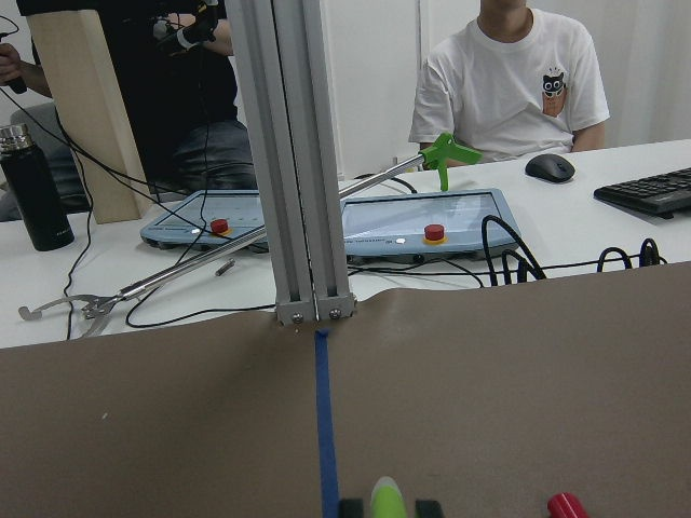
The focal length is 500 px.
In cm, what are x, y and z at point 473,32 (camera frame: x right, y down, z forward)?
(36.0, -63.4, 140.4)

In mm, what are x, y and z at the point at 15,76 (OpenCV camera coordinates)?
(-761, -418, 1142)

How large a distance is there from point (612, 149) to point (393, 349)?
39.40 inches

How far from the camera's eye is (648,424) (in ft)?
1.023

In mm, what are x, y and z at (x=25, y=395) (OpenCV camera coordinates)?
(-253, 109, 393)

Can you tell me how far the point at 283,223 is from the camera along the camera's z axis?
0.402 metres

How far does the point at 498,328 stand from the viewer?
41.4 cm

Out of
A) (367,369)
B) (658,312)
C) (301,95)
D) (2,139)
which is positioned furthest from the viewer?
(2,139)

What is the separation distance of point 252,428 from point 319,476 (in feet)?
0.210

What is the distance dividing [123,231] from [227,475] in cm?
78.0

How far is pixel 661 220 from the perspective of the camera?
79.8cm

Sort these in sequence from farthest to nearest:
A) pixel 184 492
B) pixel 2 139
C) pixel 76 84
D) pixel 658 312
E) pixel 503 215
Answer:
1. pixel 76 84
2. pixel 2 139
3. pixel 503 215
4. pixel 658 312
5. pixel 184 492

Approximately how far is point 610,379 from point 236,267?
1.903ft

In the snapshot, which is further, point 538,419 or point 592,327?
point 592,327

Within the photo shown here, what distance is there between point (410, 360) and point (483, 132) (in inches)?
48.29

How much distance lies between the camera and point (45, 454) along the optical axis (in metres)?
0.335

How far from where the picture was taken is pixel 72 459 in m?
0.330

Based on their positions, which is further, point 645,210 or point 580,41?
point 580,41

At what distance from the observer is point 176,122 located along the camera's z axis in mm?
1295

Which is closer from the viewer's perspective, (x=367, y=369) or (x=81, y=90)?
(x=367, y=369)

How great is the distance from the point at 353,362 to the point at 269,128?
190 millimetres

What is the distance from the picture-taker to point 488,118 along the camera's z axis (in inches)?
57.04

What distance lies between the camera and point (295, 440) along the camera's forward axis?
32.7 cm
